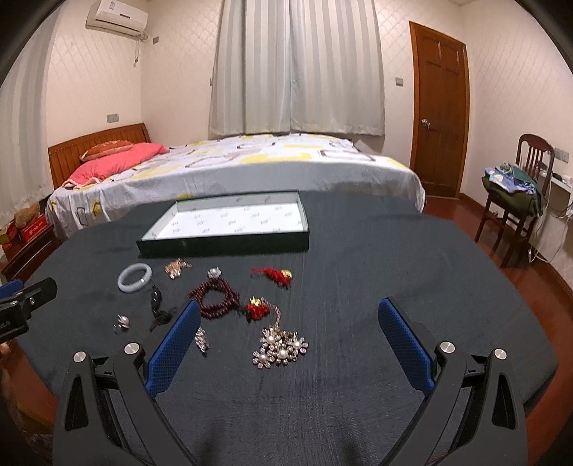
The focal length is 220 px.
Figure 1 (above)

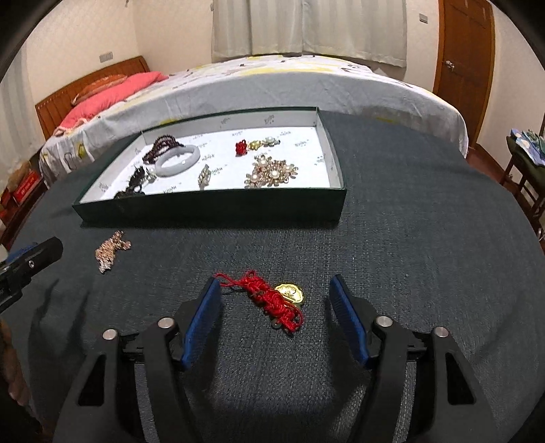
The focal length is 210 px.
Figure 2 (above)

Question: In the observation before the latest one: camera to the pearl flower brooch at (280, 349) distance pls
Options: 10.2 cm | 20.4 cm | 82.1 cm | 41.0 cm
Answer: 20.4 cm

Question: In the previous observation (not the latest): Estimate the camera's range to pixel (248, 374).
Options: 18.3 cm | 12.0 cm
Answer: 18.3 cm

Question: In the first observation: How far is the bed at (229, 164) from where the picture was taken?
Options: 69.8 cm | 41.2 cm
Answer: 69.8 cm

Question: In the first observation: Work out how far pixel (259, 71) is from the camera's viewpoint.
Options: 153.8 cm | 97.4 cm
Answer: 153.8 cm

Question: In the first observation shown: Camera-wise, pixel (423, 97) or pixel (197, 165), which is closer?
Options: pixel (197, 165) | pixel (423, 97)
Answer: pixel (197, 165)

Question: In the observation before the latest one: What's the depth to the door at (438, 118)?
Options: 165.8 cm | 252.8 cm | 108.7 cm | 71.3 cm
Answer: 165.8 cm

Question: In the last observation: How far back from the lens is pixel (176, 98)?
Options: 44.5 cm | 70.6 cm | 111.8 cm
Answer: 44.5 cm

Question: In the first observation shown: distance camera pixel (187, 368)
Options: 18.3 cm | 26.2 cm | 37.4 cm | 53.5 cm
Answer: 18.3 cm

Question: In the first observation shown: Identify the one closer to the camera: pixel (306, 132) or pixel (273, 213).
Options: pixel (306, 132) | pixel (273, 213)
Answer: pixel (273, 213)

